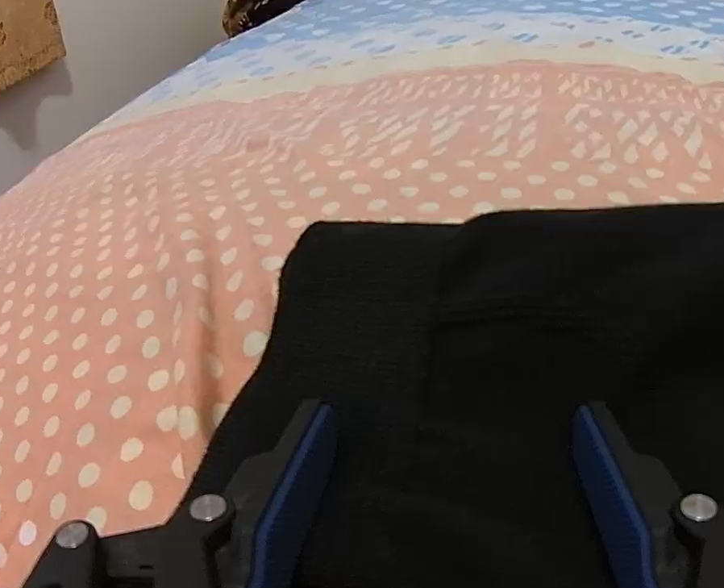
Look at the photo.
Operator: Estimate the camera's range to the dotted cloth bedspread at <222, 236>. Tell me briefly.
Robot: Looks like 240 mm.
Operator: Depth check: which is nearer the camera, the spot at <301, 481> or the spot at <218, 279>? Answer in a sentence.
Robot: The closer one is the spot at <301, 481>.
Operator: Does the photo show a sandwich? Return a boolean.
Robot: False
